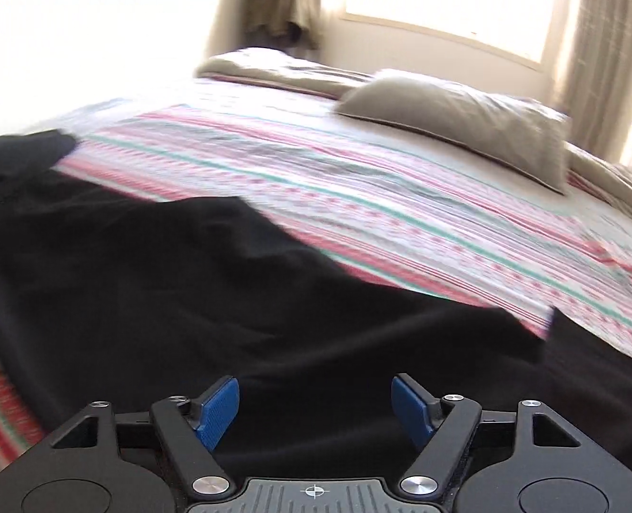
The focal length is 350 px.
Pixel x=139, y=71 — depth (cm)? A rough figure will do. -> roughly 159 cm
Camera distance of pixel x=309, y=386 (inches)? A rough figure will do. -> roughly 9 in
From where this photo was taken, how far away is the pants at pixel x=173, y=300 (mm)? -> roughly 267 mm
